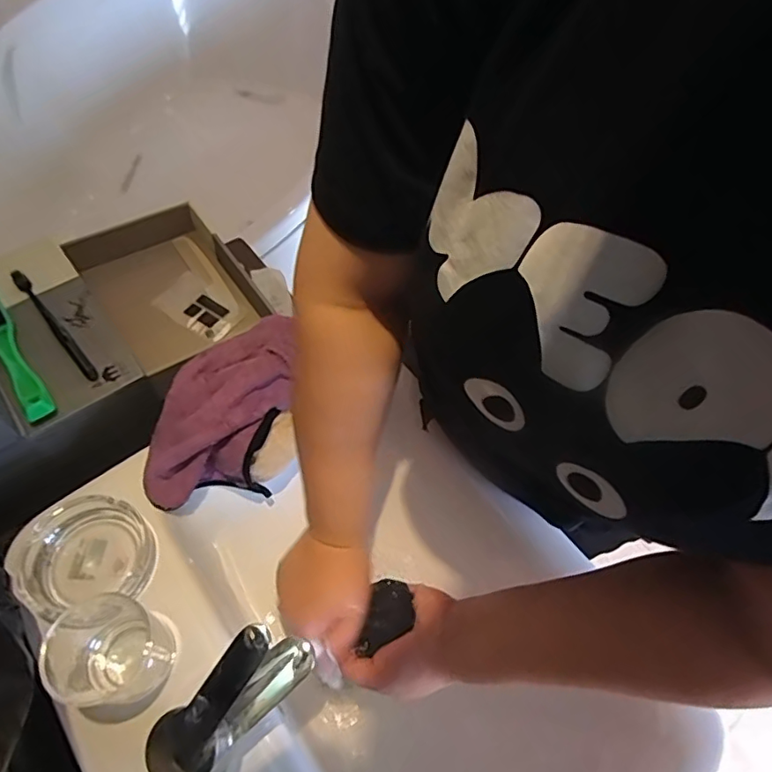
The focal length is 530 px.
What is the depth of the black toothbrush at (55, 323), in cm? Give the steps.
Edge pixels: (14, 270), (96, 381)
Physical size across the view ≈ 15.0 cm
Apparent size = √((96 - 14)² + (381 - 270)²) = 138 px
Distance from the camera = focal length · physical size / apparent size = 530 · 15.0 / 138 = 57.6 cm
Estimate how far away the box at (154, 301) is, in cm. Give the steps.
Edge pixels: (61, 245), (272, 311)
Physical size across the view ≈ 27.6 cm
Apparent size = √((272 - 61)² + (311 - 245)²) = 221 px
Distance from the camera = focal length · physical size / apparent size = 530 · 27.6 / 221 = 66.2 cm
